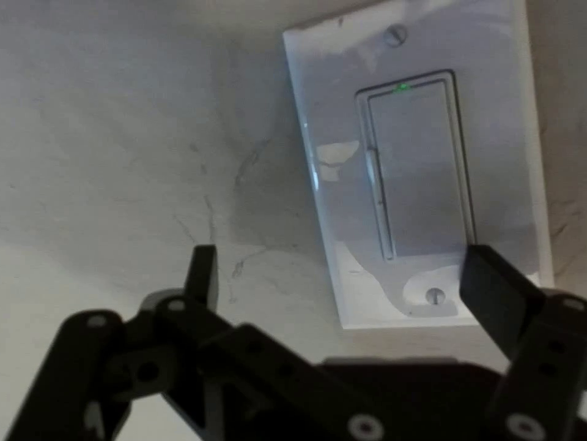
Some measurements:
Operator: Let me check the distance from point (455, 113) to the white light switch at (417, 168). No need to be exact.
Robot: I'd say 2 centimeters.
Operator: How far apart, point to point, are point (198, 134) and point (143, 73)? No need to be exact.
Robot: I'd say 4 centimeters.
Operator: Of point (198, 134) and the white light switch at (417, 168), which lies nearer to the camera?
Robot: Closer: the white light switch at (417, 168)
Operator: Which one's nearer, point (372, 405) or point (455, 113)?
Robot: That would be point (372, 405).
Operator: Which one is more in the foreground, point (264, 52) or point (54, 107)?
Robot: I'd say point (264, 52).
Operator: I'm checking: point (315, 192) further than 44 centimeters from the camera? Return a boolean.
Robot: False
